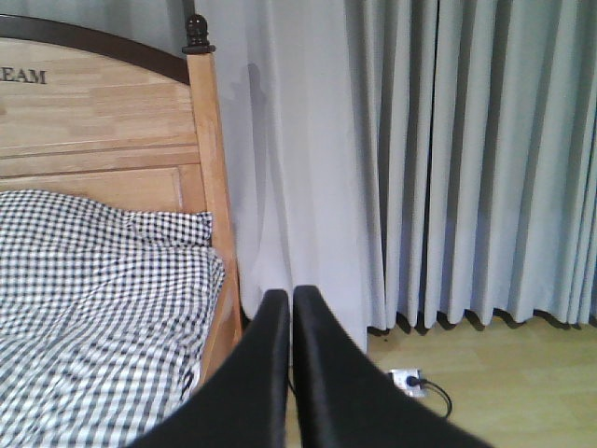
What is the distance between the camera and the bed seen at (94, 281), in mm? Roughly 1100 millimetres.
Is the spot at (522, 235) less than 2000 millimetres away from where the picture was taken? Yep.
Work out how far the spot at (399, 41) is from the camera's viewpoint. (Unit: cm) Roughly 131.1 centimetres.
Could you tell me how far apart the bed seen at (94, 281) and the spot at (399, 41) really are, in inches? Roughly 40.4 inches.
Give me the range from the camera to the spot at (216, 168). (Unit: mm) Roughly 1157 millimetres.
